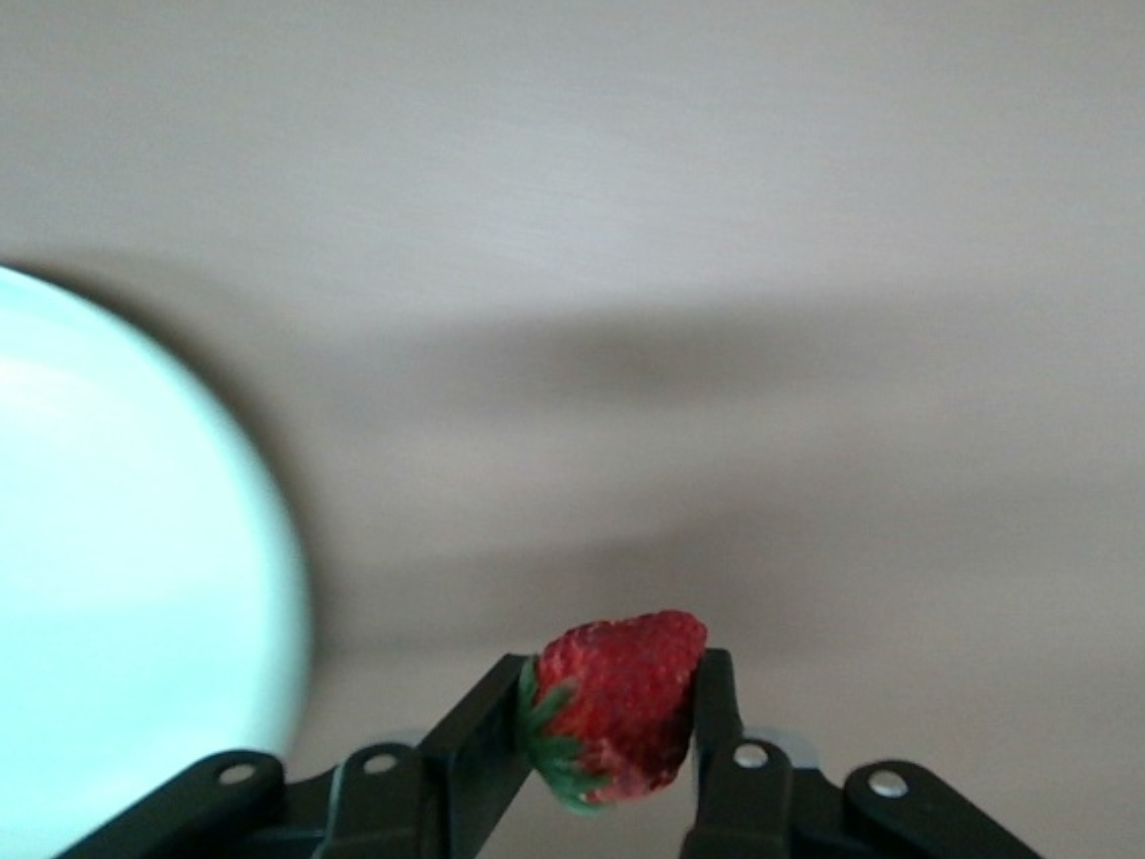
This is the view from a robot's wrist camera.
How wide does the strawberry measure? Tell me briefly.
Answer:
The strawberry is approximately 3.0 cm in width.
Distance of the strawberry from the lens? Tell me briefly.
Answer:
Seen from the camera, the strawberry lies at a depth of 13.3 cm.
